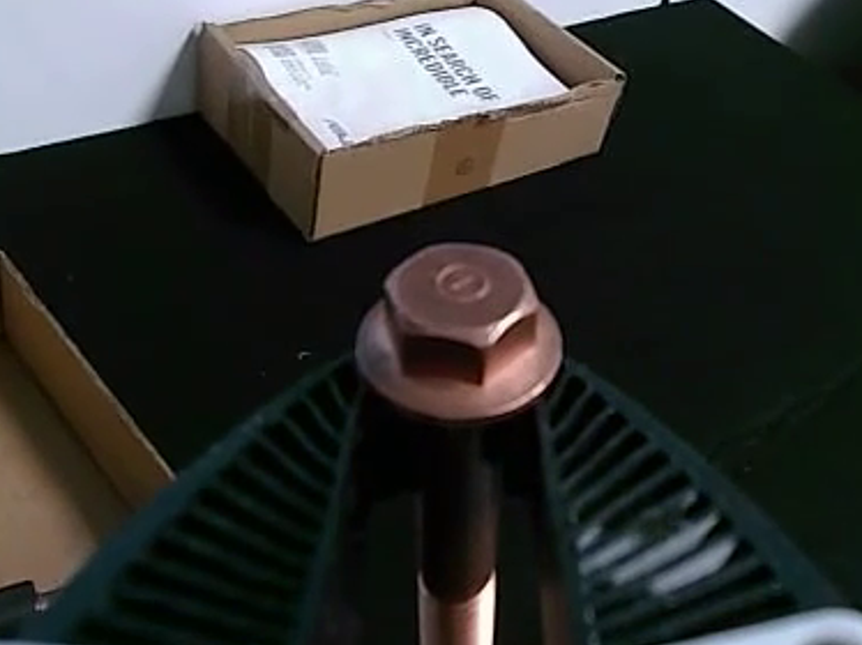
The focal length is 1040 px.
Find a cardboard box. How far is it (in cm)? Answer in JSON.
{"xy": [333, 192], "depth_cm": 44.9}
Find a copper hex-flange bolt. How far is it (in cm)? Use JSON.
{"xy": [459, 342], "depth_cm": 10.6}
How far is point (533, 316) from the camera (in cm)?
11.3
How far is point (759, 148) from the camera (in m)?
0.62
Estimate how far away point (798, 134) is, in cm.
64.6
